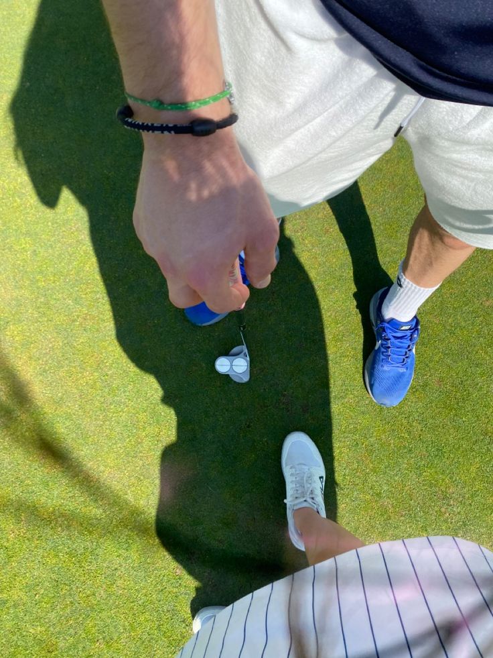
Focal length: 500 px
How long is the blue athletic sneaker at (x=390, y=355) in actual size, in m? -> about 0.274 metres
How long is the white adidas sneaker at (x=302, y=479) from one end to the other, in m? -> about 0.261 metres
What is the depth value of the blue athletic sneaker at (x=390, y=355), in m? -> about 1.164 metres
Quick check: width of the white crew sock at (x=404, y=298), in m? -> about 0.077 metres
